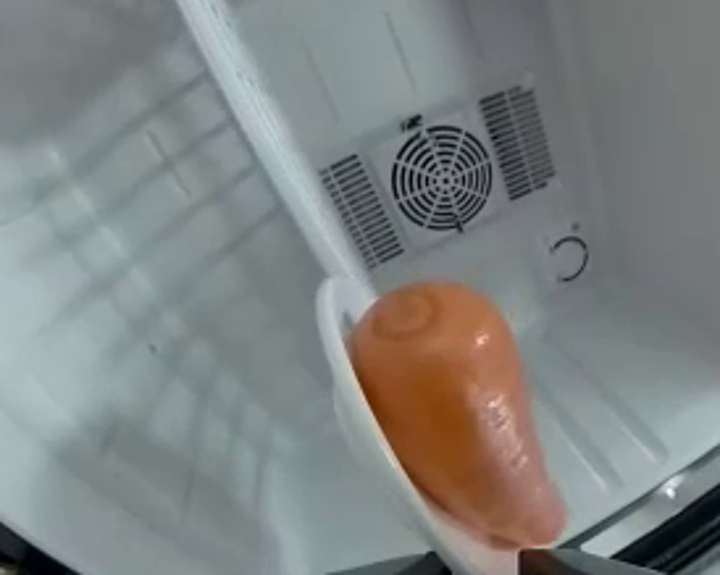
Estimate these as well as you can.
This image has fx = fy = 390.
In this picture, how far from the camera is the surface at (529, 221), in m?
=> 0.332 m
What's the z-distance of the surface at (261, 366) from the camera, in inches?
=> 14.0 in
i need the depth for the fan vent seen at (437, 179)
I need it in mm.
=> 304 mm
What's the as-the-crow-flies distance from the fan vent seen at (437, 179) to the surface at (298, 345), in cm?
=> 18.1 cm
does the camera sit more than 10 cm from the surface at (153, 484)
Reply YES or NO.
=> YES
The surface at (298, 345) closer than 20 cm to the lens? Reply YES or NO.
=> NO
